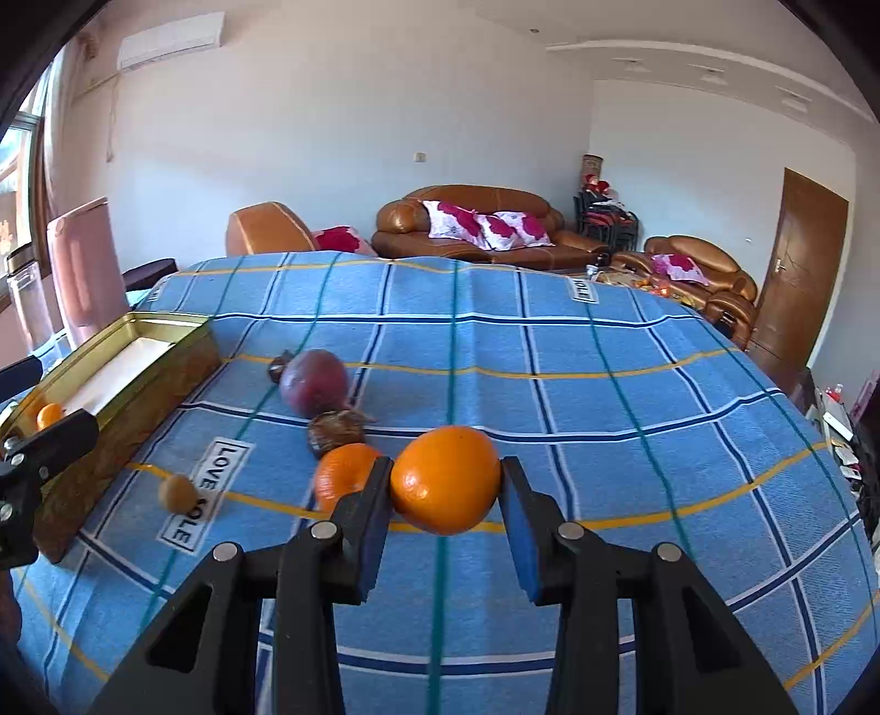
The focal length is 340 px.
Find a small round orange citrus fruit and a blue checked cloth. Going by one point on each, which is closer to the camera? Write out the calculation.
Small round orange citrus fruit: at (447, 472), depth ≈ 9.9 cm
Blue checked cloth: at (682, 423), depth ≈ 23.4 cm
Depths: 9.9 < 23.4
Closer: small round orange citrus fruit
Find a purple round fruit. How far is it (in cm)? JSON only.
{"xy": [313, 383], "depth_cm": 22.0}
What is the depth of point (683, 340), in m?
0.305
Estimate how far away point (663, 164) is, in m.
2.700
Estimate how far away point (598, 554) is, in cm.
6.3
